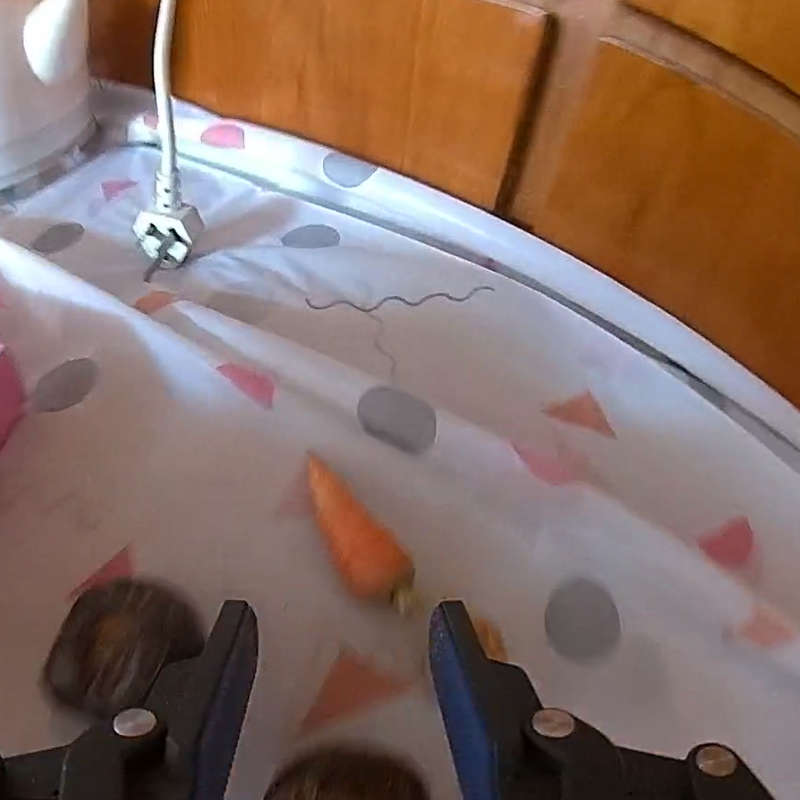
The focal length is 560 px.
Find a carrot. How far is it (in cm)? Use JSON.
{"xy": [371, 560], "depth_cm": 17.3}
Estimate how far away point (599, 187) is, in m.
0.23
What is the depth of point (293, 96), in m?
0.29
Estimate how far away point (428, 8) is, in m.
0.21
